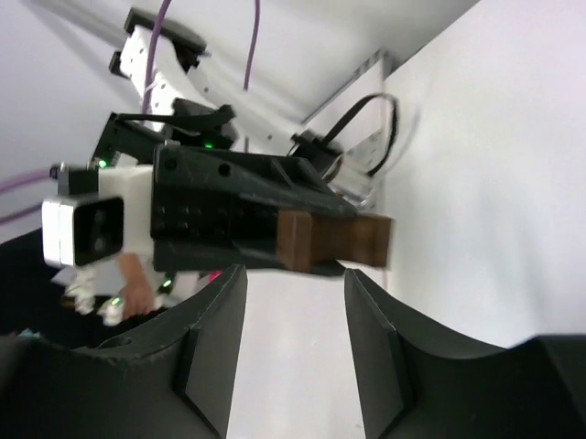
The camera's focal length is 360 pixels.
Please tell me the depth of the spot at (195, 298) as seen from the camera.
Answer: Around 10.5 centimetres.
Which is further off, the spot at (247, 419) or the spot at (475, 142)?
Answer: The spot at (247, 419).
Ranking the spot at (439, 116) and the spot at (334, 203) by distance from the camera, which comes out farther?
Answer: The spot at (439, 116).
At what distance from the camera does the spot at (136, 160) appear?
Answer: Around 29.3 centimetres.
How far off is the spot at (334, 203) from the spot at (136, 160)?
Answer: Around 18.3 centimetres.
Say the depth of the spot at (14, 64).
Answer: Around 93.9 centimetres.
